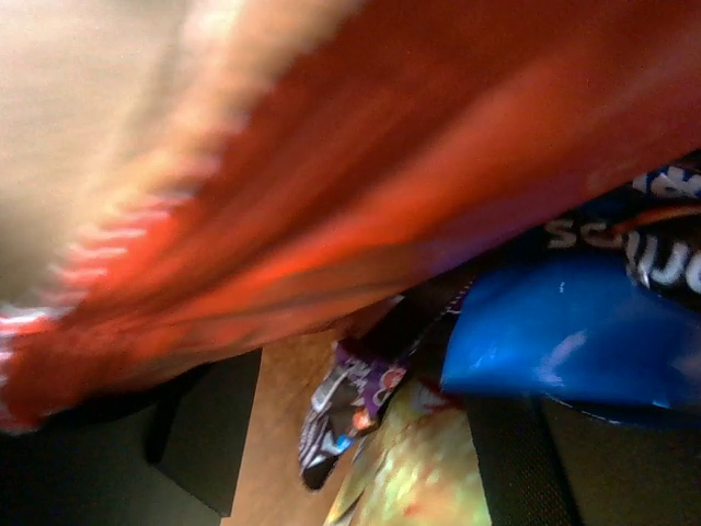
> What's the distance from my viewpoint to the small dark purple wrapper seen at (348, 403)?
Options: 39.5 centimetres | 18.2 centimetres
18.2 centimetres
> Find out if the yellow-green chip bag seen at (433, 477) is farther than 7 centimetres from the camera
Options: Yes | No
Yes
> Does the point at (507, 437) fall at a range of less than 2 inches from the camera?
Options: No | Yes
No
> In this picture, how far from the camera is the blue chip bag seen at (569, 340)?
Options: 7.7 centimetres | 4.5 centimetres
7.7 centimetres
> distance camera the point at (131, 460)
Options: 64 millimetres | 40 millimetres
64 millimetres
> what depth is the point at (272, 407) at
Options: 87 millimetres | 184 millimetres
184 millimetres
